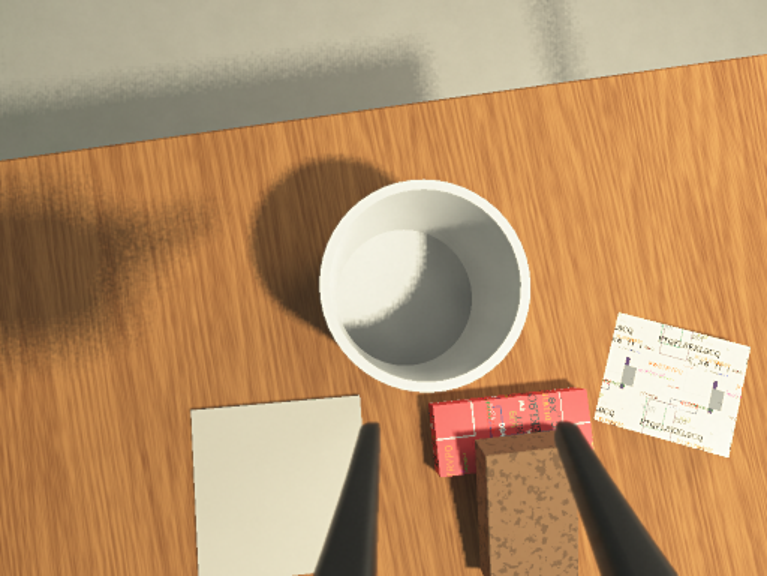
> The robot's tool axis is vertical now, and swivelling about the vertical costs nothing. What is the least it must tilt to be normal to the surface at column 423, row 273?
0°
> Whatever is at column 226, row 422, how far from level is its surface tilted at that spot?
0°
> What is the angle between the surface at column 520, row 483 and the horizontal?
15°
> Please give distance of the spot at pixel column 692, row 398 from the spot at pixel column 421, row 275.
18 cm
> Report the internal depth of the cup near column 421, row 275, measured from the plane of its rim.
7 cm
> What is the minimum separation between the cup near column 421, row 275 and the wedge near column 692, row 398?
9 cm
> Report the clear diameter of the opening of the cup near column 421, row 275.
9 cm
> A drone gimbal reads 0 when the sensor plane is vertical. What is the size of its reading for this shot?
82°
